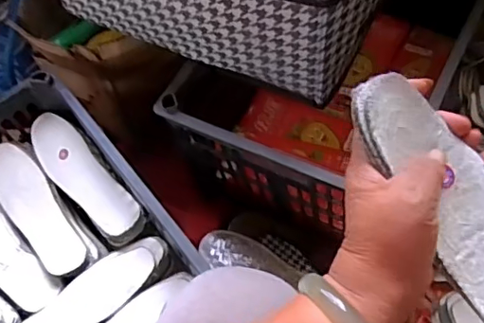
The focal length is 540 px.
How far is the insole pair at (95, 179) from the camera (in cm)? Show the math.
Opposite edges: (36, 119), (134, 239)
Physical size ~ 21.2 cm
Size in the image = sqrt((134 - 36)**2 + (239 - 119)**2) = 155 px
Distance from the camera = focal length * physical size / size in the image = 540 * 21.2 / 155 = 73.9 cm
